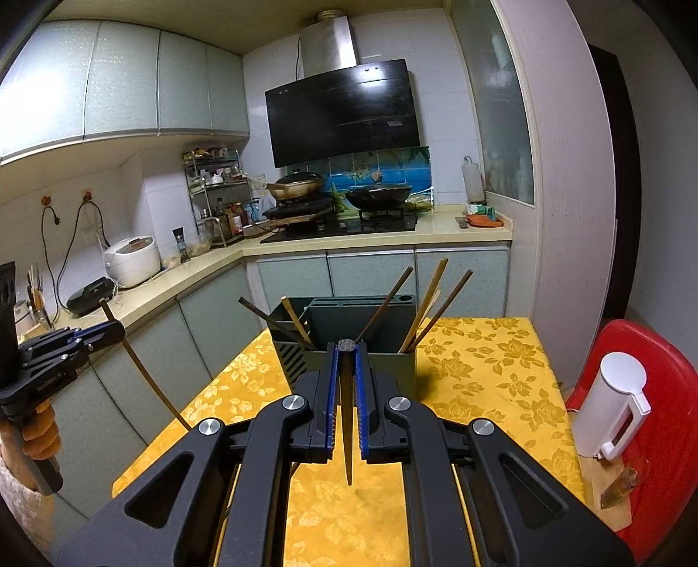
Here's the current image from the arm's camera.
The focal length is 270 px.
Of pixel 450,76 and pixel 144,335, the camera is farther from pixel 450,76.
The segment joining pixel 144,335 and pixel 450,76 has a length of 1.884 meters.
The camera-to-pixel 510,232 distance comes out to 0.858 meters.
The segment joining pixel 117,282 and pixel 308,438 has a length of 1.285 meters.
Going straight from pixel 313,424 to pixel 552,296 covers 0.875 meters.
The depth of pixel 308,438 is 0.063 meters.
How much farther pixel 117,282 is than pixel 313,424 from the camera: 0.796 meters.
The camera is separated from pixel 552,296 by 0.654 meters.
